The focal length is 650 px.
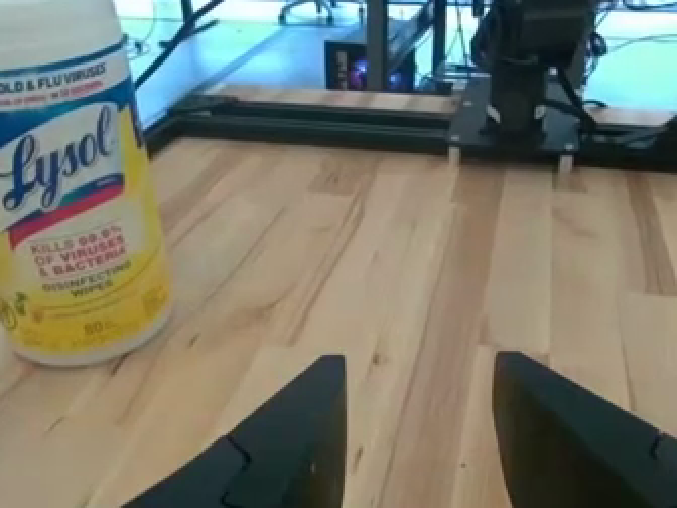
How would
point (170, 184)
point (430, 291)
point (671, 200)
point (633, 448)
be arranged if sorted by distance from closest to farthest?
1. point (633, 448)
2. point (430, 291)
3. point (671, 200)
4. point (170, 184)

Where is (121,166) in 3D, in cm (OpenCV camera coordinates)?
(-11.8, -4.8, 36.3)

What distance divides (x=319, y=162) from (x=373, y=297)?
244 millimetres

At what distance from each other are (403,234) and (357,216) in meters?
0.050

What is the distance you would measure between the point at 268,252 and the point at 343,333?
11.8 centimetres

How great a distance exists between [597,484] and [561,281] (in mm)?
411

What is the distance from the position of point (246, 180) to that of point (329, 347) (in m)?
0.265

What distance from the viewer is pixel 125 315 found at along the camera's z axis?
0.395m

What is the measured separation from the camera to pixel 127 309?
0.395 metres

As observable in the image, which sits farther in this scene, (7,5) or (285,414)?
(7,5)

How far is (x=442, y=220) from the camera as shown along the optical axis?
21.35 inches

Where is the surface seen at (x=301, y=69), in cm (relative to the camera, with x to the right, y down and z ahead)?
(-19.8, -99.9, 356.3)

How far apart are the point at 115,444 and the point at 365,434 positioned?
0.433 feet

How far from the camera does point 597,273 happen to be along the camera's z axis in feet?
1.529

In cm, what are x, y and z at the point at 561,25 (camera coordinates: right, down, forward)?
(19.6, -20.1, 56.6)

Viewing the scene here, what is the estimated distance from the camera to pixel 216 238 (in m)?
0.531

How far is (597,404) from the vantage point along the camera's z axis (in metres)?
0.083

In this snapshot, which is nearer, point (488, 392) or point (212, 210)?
point (488, 392)

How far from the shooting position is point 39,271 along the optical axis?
36.3 centimetres

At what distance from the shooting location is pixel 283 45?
4.017 meters

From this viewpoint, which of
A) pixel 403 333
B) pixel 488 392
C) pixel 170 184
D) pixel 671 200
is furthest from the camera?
pixel 170 184

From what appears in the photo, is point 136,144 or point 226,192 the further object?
point 226,192

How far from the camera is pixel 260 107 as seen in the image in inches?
29.13
